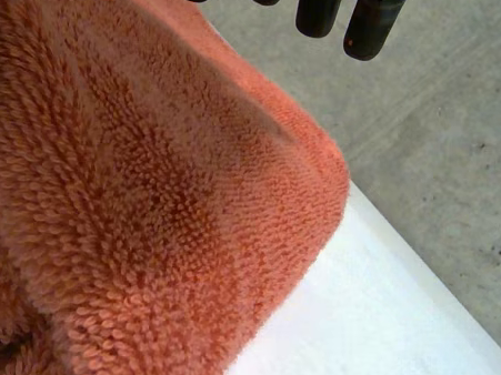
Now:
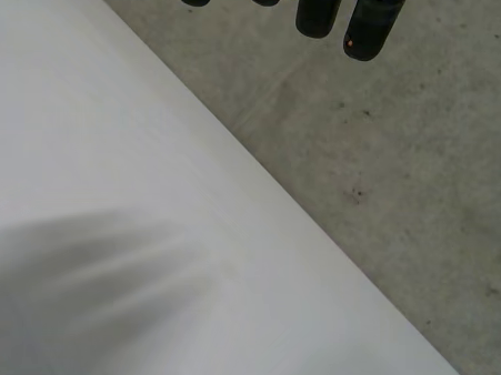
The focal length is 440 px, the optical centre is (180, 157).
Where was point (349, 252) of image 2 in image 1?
[482, 321]
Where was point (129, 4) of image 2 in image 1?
[226, 15]
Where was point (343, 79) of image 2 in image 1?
[488, 116]
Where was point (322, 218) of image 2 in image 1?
[448, 275]
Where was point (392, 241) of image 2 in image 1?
out of view
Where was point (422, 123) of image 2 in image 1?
out of view
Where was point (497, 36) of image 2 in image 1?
out of view
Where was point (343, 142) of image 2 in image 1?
[483, 190]
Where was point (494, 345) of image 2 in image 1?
out of view
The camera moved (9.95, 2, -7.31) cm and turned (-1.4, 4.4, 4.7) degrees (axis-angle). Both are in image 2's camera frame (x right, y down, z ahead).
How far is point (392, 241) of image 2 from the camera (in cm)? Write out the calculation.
Match in image 1: out of view, so can't triangulate
Depth by eye ≈ 62.0 cm
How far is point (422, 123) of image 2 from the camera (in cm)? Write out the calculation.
Match in image 1: out of view, so can't triangulate
Depth by eye ≈ 60.1 cm
